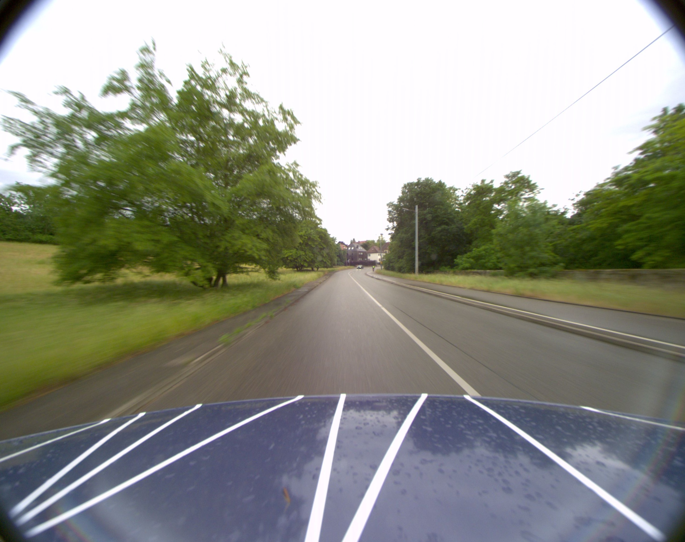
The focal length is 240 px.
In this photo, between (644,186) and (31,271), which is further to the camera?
(31,271)

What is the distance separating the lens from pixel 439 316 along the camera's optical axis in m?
8.31

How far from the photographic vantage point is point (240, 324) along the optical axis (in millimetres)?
7337

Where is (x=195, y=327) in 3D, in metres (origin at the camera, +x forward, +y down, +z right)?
(6.26, 1.39, -3.86)

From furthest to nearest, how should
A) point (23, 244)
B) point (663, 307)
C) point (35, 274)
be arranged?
point (23, 244)
point (35, 274)
point (663, 307)

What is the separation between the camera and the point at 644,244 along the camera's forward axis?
16.4 meters

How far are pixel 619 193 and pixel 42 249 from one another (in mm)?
82664

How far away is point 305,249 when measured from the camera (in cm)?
4483

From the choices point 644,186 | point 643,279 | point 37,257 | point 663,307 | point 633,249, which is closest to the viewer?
point 663,307

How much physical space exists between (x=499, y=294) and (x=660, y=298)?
513 cm

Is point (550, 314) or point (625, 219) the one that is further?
point (625, 219)

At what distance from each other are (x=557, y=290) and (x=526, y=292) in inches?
45.9

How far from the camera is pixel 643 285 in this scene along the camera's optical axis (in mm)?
10556

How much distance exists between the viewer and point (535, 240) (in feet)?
52.1

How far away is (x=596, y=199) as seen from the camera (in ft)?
71.7

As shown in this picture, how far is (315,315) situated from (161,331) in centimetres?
516

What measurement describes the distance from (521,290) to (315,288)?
13.8 meters

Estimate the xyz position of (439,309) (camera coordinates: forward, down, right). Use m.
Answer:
(9.73, 1.44, 3.87)

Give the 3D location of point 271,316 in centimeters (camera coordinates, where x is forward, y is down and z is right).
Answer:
(837, 147, -252)

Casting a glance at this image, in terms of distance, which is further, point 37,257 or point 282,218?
point 37,257

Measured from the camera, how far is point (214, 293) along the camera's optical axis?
13.6 m

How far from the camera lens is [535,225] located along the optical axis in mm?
15582

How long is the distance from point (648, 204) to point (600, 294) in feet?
41.1
